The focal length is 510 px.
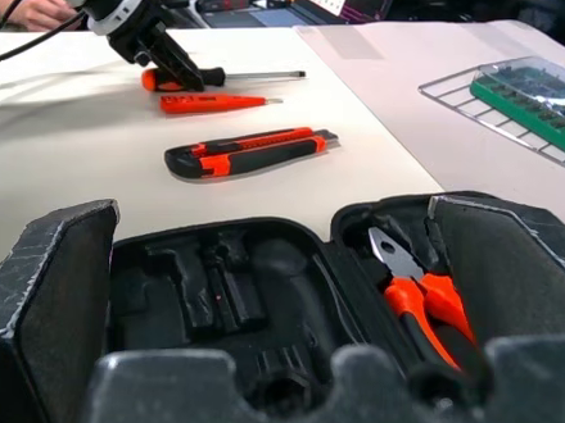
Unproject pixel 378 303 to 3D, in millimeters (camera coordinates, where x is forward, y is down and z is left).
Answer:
(278, 49, -51)

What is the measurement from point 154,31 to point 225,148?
13.3cm

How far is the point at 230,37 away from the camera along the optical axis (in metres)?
0.630

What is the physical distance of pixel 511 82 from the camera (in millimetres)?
522

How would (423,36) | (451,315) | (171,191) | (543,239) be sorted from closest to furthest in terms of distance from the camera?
(543,239) → (451,315) → (171,191) → (423,36)

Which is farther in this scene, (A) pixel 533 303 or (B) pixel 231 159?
(B) pixel 231 159

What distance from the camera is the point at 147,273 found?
11.21 inches

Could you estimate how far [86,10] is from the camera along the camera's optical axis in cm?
41.0

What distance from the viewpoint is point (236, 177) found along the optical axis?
39.1cm

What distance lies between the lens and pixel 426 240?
1.059 feet

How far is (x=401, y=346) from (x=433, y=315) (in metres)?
0.034

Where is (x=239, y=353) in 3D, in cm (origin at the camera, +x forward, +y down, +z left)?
(25.2, 7.0, 2.1)

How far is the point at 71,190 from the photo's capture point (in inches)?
13.96

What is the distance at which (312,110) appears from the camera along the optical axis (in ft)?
1.625

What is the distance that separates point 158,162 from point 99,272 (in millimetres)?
319

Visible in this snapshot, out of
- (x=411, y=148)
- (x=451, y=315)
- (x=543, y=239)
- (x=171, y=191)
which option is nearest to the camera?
(x=543, y=239)

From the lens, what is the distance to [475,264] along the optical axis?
88 millimetres

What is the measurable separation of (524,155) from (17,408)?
1.573 ft

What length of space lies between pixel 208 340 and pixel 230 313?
0.063 feet

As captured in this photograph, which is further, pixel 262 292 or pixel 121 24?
pixel 121 24

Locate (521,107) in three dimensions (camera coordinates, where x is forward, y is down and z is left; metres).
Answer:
(0.490, -0.099, -0.224)

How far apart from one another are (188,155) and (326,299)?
0.536 feet

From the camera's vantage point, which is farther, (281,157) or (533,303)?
(281,157)
